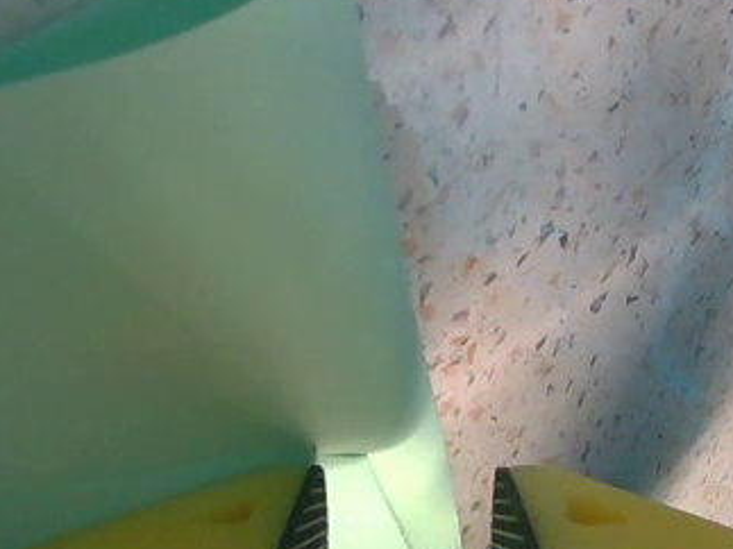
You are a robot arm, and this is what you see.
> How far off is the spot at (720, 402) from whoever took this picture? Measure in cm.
Close to 21.0 centimeters.
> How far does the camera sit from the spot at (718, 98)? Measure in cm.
Roughly 13.8 centimeters.
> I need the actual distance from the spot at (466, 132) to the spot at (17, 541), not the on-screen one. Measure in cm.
About 5.7 centimeters.
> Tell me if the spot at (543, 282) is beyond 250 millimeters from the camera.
no
